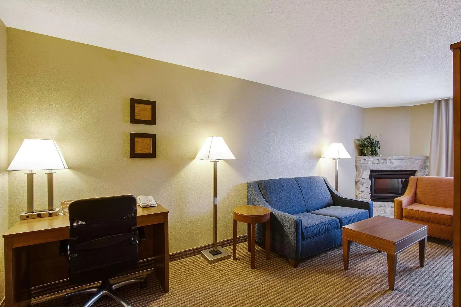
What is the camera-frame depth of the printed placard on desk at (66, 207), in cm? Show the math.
Opposite edges: (67, 200), (67, 214)
Real size across the view ~ 12.6 cm
Size in the image = 214 - 200 = 14 px
Focal length ~ 220 px
Depth = focal length * real size / size in the image = 220 * 12.6 / 14 = 198.0 cm
